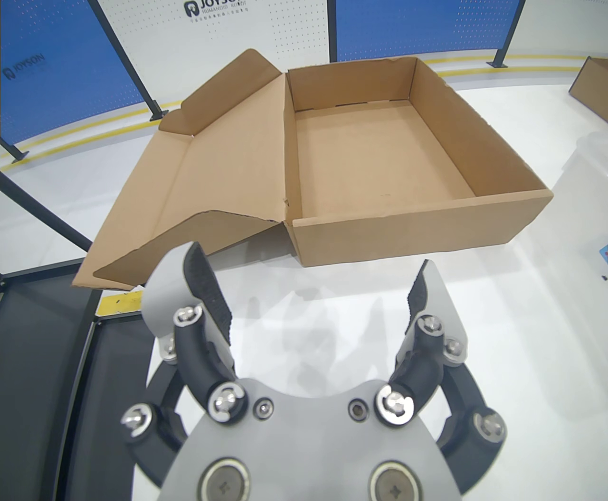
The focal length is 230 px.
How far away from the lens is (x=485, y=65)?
1.609 metres

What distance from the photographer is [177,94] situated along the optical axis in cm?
153.2

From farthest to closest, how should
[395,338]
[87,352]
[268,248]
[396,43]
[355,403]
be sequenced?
1. [396,43]
2. [87,352]
3. [268,248]
4. [395,338]
5. [355,403]

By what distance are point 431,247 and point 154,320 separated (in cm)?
22.6

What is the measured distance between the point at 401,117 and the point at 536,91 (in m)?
0.302

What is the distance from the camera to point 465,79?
61.58 inches

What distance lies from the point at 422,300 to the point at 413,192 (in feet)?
0.682

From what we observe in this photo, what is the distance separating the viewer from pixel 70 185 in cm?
118.9

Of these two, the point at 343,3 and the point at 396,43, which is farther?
the point at 396,43

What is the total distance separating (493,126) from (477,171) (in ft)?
0.540

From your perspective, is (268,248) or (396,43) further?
(396,43)

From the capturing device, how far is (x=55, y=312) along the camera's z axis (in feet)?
1.309

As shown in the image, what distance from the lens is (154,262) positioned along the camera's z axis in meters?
0.209

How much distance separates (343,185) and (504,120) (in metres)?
0.301

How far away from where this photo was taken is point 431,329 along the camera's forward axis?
82 mm

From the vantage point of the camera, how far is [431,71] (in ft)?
0.987

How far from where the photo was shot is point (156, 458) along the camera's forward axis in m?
0.058

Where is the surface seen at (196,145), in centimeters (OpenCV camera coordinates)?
(-17.9, -18.2, 38.1)

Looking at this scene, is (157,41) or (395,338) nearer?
(395,338)

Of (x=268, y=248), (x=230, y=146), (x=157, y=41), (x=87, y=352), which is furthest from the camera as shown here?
(x=157, y=41)

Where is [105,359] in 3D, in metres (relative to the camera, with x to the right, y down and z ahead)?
(-0.309, 0.171, 0.339)

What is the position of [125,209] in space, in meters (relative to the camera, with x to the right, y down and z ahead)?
(-0.244, -0.059, 0.305)

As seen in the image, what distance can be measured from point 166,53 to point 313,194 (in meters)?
1.783
